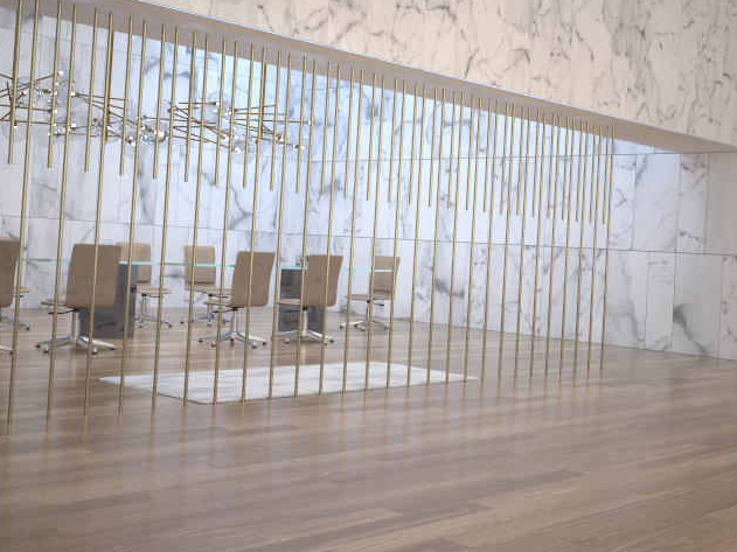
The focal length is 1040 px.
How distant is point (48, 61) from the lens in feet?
46.8

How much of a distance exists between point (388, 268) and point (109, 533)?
961 centimetres

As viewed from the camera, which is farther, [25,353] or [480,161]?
[480,161]

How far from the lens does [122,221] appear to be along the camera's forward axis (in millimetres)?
15268

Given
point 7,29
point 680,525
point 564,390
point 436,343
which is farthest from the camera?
point 7,29

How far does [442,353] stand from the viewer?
11300mm

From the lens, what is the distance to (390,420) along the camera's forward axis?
6732 millimetres

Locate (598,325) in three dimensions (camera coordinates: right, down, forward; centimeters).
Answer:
(304, 64, 1365)

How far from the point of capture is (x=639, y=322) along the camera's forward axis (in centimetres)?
1323

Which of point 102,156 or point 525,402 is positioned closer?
point 102,156

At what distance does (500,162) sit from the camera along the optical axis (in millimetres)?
14836

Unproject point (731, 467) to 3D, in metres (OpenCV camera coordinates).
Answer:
(2.02, 1.06, 5.78)

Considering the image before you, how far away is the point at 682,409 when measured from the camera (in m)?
7.97

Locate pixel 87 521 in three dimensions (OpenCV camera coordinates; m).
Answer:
(-1.08, 0.94, 4.06)

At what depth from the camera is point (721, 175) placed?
490 inches

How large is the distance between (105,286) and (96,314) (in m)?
1.37

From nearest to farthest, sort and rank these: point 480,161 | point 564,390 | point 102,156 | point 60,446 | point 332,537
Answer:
point 332,537 < point 60,446 < point 102,156 < point 564,390 < point 480,161

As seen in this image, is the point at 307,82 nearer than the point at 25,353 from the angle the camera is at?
No

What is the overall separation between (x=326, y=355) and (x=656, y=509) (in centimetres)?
598

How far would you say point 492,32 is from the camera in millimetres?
8452

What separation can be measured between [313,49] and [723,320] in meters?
7.23

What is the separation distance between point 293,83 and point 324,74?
30.2ft

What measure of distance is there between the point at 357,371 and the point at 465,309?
253 inches
